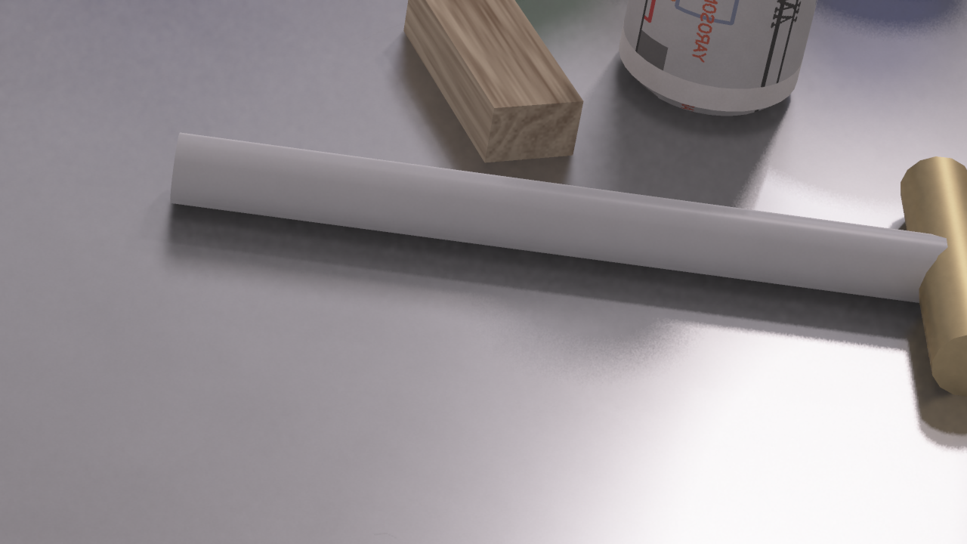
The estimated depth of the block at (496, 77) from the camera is 1040 mm.
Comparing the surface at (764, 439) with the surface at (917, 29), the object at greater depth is the surface at (917, 29).
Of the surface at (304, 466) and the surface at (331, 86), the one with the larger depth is the surface at (331, 86).
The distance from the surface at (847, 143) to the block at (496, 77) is 145 mm.
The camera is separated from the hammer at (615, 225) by 978 mm.
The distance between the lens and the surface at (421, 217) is 975 mm.
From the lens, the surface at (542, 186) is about 983 mm away.
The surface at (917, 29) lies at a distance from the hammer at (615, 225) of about 246 mm.
